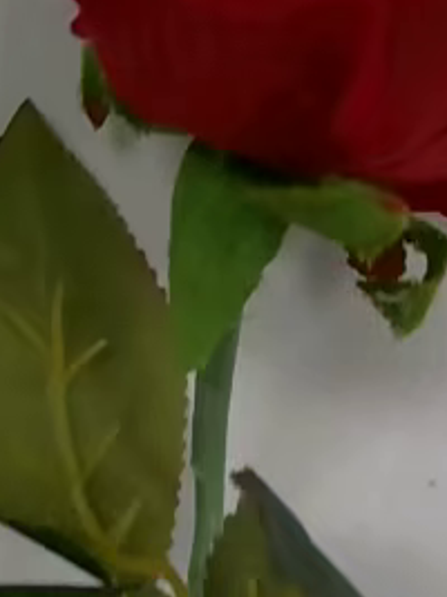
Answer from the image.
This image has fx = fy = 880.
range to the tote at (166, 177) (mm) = No tote in view
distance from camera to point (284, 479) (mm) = 148
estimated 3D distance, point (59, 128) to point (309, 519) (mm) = 77
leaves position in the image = (52, 345)
